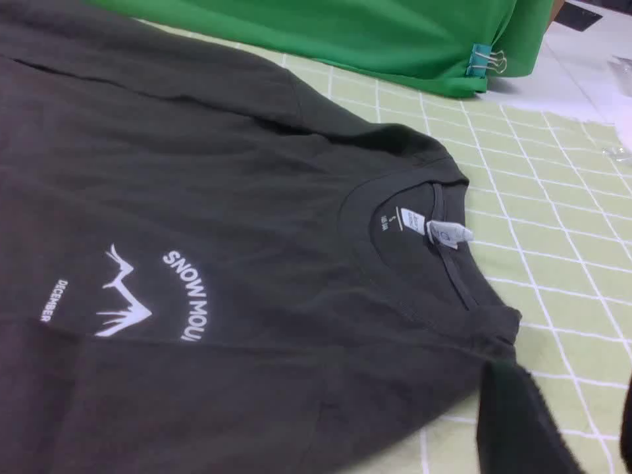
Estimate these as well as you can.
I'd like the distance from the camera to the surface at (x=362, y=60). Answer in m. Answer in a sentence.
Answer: The surface at (x=362, y=60) sits 0.622 m from the camera.
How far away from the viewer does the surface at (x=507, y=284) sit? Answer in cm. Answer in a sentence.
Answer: Along the camera's viewing axis, the surface at (x=507, y=284) is 39.0 cm out.
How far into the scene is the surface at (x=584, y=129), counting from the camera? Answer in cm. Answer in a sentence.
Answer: Looking through the camera, the surface at (x=584, y=129) is about 62.1 cm away.
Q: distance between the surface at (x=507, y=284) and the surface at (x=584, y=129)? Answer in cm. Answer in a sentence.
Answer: Between the surface at (x=507, y=284) and the surface at (x=584, y=129), the distance is 31.6 cm.
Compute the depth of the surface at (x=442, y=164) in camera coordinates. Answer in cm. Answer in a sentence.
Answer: In camera coordinates, the surface at (x=442, y=164) has a depth of 47.2 cm.
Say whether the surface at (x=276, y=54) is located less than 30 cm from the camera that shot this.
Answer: No
